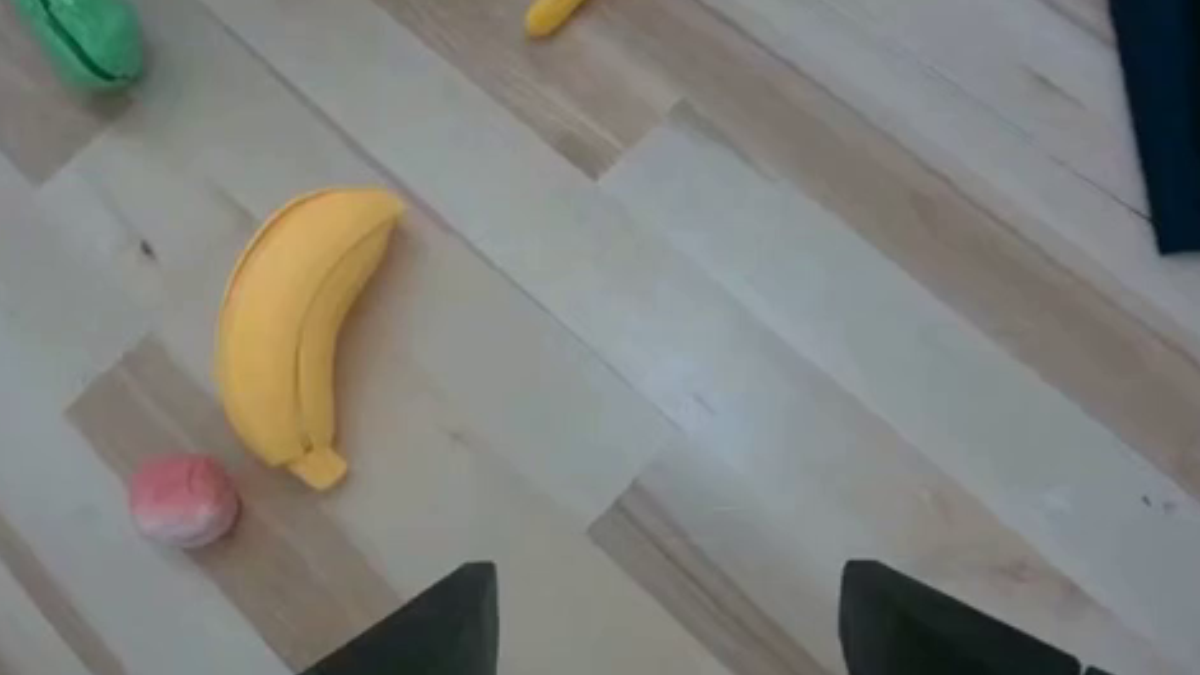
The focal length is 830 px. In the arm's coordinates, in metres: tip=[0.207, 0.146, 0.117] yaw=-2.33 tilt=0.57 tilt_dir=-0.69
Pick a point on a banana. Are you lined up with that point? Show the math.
Banana: pixel (312, 255)
Spot straight below the gripper: (651, 608)
Offset right in the picture ≈ -0.099 m
Offset up in the picture ≈ 0.103 m
Picture right, in the arm's axes = (cos(yaw), sin(yaw)) = (cos(-2.33), sin(-2.33)) = (-0.688, -0.725)
Picture up, in the arm's axes = (-sin(yaw), cos(yaw)) = (0.725, -0.688)
Move = offset right × picture right + offset up × picture up = -0.099 × (-0.688, -0.725) + 0.103 × (0.725, -0.688) = (0.143, 0.001) m
Goal = tip + move = (0.207, 0.146) + (0.143, 0.001) = (0.350, 0.147) m
Length of the move = √(0.143² + 0.001²) = 0.143 m
Lined up (within 0.02 m)? 0.143 ≥ 0.02, so no
